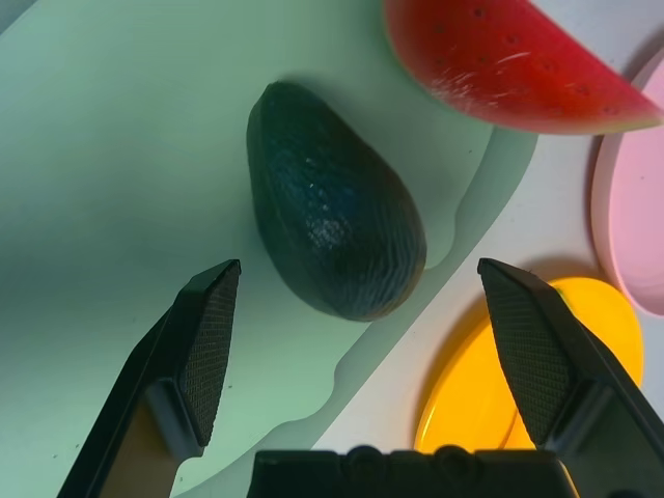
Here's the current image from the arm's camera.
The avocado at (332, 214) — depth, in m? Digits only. 0.148
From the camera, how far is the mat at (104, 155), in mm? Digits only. 149
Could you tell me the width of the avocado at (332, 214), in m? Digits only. 0.062
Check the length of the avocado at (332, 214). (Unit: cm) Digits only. 9.1
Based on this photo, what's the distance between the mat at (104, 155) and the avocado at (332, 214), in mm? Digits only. 86
